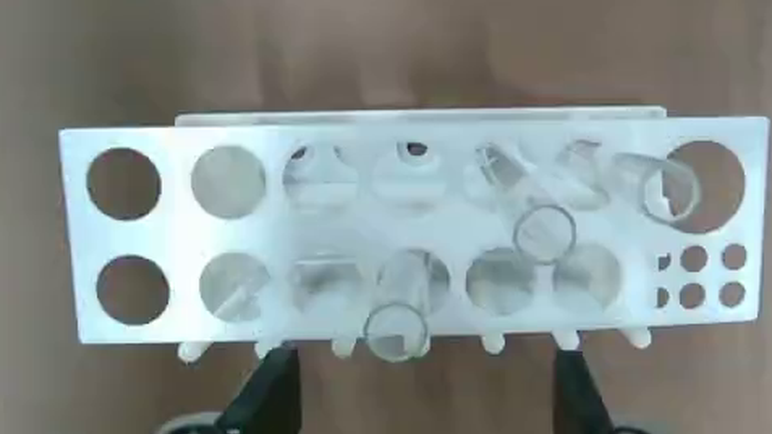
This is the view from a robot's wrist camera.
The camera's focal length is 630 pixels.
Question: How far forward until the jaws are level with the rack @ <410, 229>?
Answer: The rack @ <410, 229>: 4.2 cm.

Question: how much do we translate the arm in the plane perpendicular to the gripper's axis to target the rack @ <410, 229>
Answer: 0.9 cm to the left and 2.8 cm up, then it's aligned.

